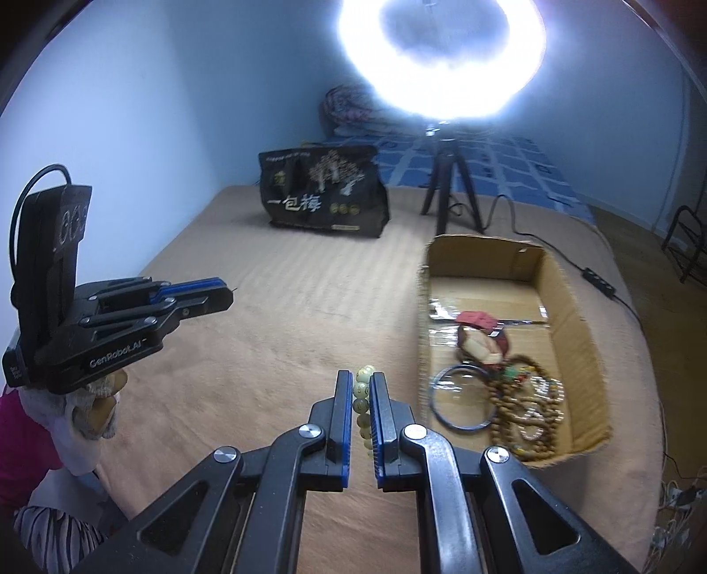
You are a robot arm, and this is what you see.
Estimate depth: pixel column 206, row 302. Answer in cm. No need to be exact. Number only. 16
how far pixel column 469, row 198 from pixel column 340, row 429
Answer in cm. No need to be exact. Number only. 43
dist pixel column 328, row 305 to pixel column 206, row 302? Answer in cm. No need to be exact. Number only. 20
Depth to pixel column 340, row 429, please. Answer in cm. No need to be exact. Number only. 8
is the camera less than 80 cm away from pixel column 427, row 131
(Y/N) Y
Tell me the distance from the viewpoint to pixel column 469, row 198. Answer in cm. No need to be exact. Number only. 39
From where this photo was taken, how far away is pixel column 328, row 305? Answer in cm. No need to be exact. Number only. 35
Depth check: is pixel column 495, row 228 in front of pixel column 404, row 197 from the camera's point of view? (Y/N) Y
